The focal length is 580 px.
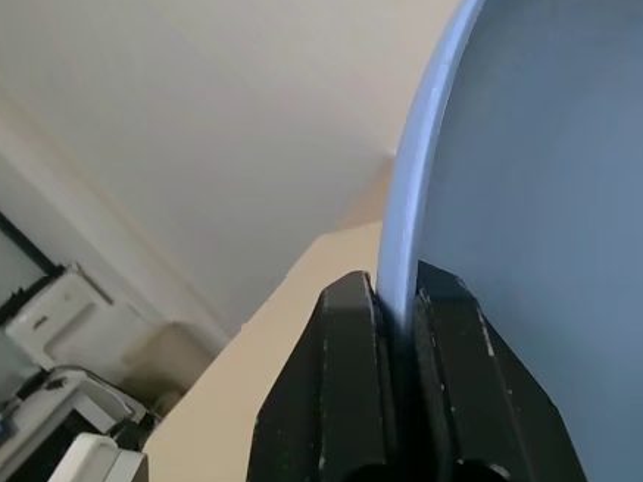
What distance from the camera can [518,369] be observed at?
0.07 meters

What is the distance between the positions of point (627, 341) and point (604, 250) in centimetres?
2.4

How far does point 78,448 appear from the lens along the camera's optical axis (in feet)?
0.62

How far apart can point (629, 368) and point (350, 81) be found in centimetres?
73.9

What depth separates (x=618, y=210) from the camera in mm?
144

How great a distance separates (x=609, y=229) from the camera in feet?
0.46

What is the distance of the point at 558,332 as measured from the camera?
0.416 ft

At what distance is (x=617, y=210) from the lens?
14.4cm

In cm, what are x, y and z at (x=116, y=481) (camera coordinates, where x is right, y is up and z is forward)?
(-6.4, -7.6, 18.0)

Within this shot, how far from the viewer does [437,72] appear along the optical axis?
84 mm

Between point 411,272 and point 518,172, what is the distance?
0.06 metres

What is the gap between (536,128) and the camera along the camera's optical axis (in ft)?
0.41

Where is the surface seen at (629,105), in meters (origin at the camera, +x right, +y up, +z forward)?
(0.079, 0.035, 0.148)

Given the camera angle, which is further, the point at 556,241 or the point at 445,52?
the point at 556,241

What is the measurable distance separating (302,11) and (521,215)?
756 millimetres

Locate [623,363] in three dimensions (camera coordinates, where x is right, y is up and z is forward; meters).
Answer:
(0.074, -0.030, 0.140)

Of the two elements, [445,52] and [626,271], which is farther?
[626,271]

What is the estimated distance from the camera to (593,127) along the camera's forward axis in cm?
14.0

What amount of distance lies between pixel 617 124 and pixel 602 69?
14 mm
